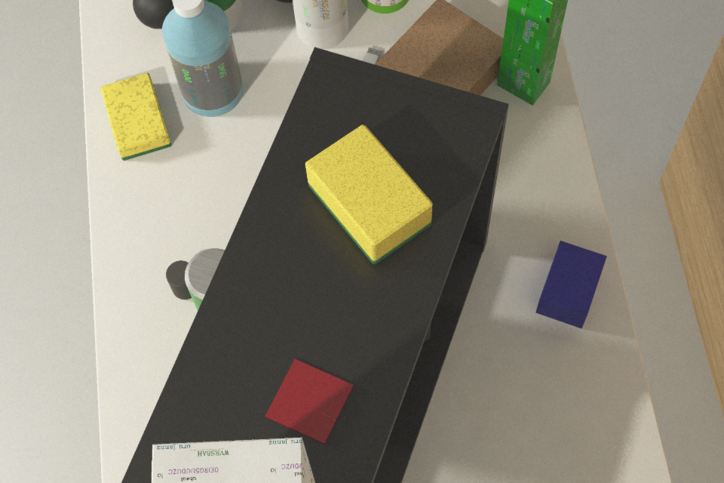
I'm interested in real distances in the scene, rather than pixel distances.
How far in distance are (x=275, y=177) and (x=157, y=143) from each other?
1.187 ft

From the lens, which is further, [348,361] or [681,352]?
[681,352]

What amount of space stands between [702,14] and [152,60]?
4.367 feet

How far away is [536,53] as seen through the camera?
4.040 ft

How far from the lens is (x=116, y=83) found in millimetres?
1320

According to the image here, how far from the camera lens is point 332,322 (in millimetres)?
922

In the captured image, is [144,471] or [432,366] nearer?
[144,471]

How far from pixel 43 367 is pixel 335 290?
49.44 inches

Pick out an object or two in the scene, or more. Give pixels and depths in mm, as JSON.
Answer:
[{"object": "bottle", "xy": [203, 56], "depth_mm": 1219}, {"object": "cylinder", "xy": [178, 279], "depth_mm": 1207}]

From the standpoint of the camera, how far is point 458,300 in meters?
1.216

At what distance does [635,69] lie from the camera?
2.265 meters

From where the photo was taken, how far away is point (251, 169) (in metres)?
1.299

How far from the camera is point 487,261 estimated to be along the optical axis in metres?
1.246

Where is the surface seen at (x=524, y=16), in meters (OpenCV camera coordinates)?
(0.163, -0.225, 1.193)

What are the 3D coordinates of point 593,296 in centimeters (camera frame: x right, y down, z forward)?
(23.0, 5.5, 118.2)

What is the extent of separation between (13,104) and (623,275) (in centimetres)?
118.5

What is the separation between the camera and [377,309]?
0.925m

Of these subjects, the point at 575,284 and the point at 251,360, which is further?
the point at 575,284
